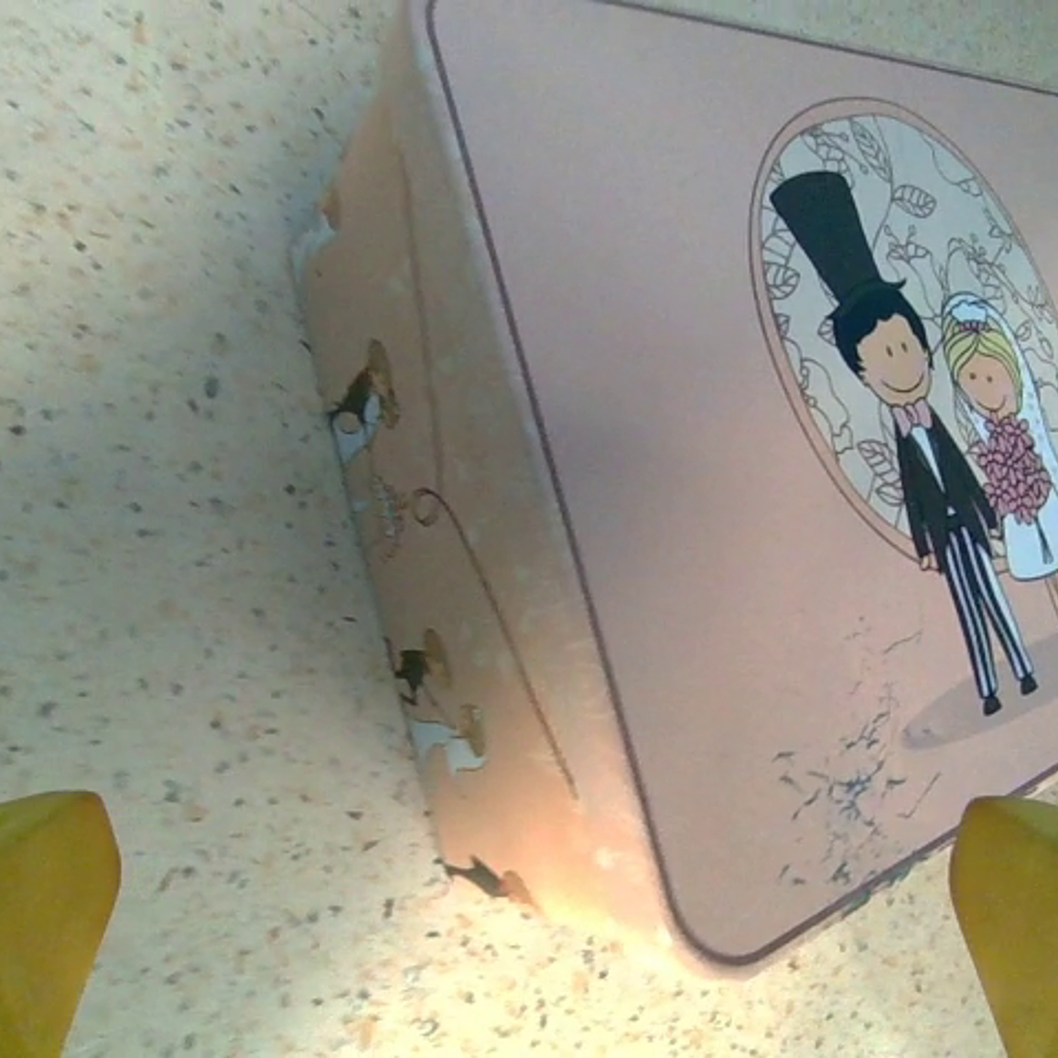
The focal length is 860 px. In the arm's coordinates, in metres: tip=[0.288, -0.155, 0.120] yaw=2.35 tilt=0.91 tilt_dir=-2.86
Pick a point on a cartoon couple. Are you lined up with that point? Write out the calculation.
Cartoon couple: pixel (1030, 501)
Where the gripper would land if it went straight down: (266, 814)
Offset right in the picture ~ 0.150 m
Offset up in the picture ~ 0.071 m
Picture right, in the arm's axes = (cos(yaw), sin(yaw)) = (cos(2.35), sin(2.35)) = (-0.703, 0.711)
Picture up, in the arm's axes = (-sin(yaw), cos(yaw)) = (-0.711, -0.703)
Move = offset right * picture right + offset up * picture up = 0.150 * (-0.703, 0.711) + 0.071 * (-0.711, -0.703) = (-0.156, 0.057) m
Target = tip + move = (0.288, -0.155) + (-0.156, 0.057) = (0.132, -0.098) m
Distance to move = sqrt((-0.156)**2 + 0.057**2) = 0.166 m
Lined up (within 0.02 m)? 0.166 >= 0.02, so no
